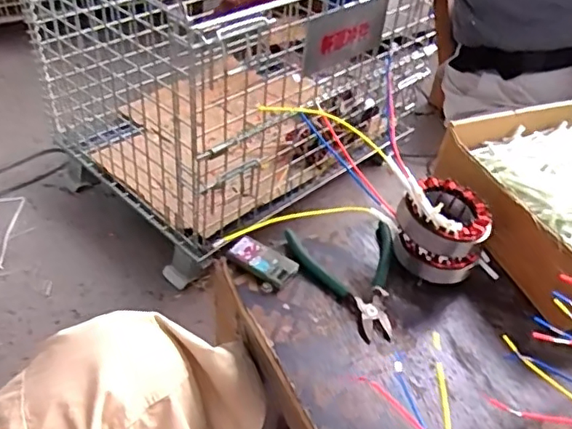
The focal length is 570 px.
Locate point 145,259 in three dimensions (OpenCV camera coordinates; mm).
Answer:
(-323, 103, 1308)

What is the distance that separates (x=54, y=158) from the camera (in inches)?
62.14

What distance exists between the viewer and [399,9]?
3.982ft

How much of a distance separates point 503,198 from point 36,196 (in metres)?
1.262

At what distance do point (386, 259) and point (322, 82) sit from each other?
0.667 meters

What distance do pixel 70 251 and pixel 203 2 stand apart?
769 mm

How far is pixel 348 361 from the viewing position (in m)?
0.506

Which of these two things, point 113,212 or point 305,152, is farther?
point 113,212

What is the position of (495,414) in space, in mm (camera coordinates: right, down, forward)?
(177, 169, 482)

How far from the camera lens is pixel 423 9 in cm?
127.8

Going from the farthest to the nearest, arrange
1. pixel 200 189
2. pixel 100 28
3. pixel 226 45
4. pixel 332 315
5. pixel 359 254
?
1. pixel 100 28
2. pixel 200 189
3. pixel 226 45
4. pixel 359 254
5. pixel 332 315

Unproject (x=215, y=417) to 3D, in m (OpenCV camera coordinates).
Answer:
(-0.071, 0.204, 0.571)

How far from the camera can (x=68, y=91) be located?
139.4 cm

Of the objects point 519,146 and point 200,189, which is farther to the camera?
point 200,189

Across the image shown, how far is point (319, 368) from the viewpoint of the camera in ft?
1.630

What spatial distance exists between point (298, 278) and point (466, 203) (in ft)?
0.612

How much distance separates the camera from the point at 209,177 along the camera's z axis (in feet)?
3.539

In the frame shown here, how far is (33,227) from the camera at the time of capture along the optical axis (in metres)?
1.388

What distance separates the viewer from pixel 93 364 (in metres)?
0.443

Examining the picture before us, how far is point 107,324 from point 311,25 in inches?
29.80

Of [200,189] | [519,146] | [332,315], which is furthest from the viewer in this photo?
[200,189]

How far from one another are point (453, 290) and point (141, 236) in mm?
961

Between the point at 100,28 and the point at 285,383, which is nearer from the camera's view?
the point at 285,383
